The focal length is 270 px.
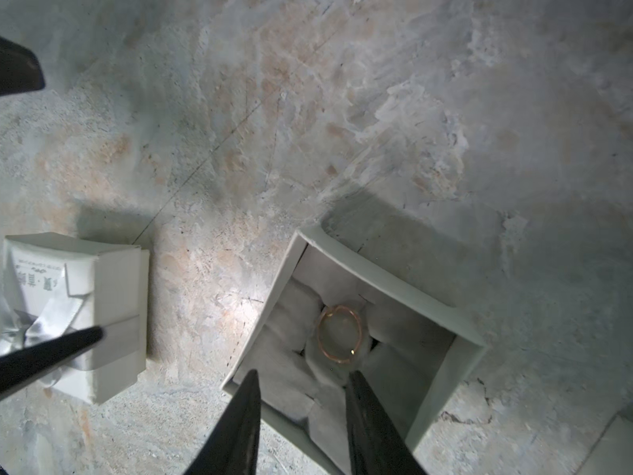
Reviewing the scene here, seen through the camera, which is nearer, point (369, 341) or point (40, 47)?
point (369, 341)

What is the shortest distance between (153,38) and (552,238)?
22.3 cm

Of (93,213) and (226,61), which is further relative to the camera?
(93,213)

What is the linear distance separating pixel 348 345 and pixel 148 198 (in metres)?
0.141

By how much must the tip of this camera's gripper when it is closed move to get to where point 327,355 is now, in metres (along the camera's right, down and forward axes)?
(0.010, -0.003, 0.018)

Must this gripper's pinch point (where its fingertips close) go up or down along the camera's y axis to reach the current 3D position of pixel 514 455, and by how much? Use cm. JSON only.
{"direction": "down", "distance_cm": 3.8}

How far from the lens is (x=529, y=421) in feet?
0.395

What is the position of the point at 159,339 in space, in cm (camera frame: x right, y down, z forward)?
(-9.9, 6.0, 16.2)

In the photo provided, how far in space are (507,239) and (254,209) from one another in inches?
4.58

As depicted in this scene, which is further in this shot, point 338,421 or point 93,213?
point 93,213

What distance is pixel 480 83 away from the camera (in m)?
0.115

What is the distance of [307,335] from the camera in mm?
116

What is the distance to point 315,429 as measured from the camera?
111 millimetres

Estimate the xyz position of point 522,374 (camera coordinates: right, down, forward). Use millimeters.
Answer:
(87, 54, 120)

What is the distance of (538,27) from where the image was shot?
0.110 meters

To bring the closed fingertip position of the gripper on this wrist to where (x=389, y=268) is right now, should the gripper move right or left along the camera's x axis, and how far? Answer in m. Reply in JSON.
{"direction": "right", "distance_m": 0.040}

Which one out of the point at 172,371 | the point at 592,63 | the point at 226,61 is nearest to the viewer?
the point at 592,63

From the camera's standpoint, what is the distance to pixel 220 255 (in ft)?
0.487

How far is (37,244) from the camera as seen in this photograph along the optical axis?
0.133m

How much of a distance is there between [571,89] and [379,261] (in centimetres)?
9.5

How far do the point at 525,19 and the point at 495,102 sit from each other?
30mm

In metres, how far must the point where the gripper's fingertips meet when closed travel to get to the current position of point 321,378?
0.021

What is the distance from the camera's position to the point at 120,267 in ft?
0.443

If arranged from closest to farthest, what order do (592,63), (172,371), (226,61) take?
(592,63) < (226,61) < (172,371)

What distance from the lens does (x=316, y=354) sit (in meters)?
0.114

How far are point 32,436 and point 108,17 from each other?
0.297 m

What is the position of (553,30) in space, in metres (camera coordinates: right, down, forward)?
(0.091, -0.075, 0.109)
